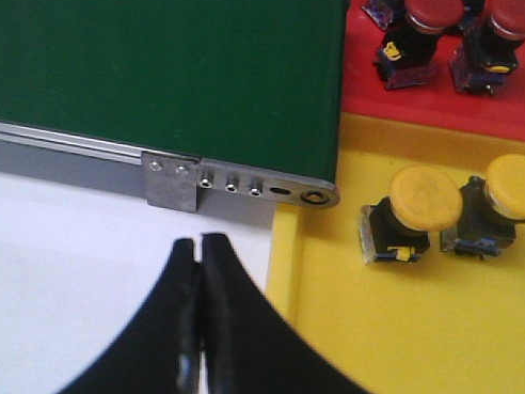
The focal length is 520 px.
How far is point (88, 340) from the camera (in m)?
0.311
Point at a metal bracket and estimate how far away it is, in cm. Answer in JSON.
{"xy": [170, 175], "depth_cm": 31.3}
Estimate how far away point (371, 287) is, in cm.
32.8
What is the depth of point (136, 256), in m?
0.338
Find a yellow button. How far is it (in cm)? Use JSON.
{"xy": [426, 199], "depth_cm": 27.7}
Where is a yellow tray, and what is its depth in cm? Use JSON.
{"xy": [442, 328], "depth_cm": 31.7}
